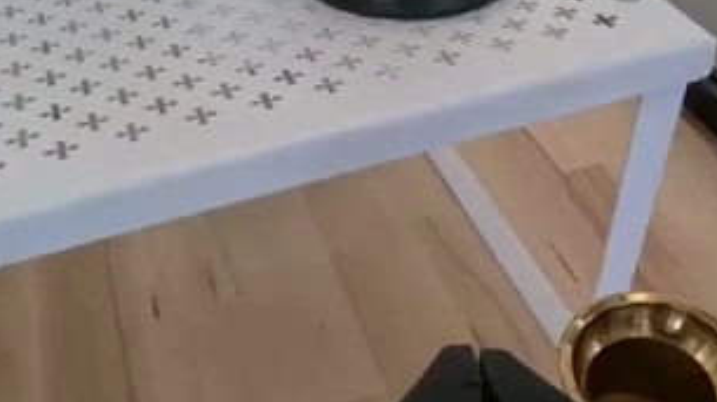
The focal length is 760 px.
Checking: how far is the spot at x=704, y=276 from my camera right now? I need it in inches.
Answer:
13.4 inches.
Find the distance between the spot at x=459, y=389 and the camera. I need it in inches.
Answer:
3.4 inches.
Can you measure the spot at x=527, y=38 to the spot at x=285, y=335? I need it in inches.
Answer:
6.9 inches.
